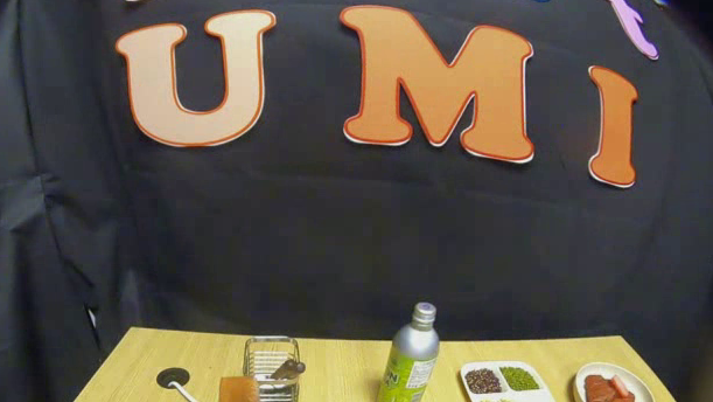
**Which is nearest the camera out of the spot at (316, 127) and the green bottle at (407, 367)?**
the green bottle at (407, 367)

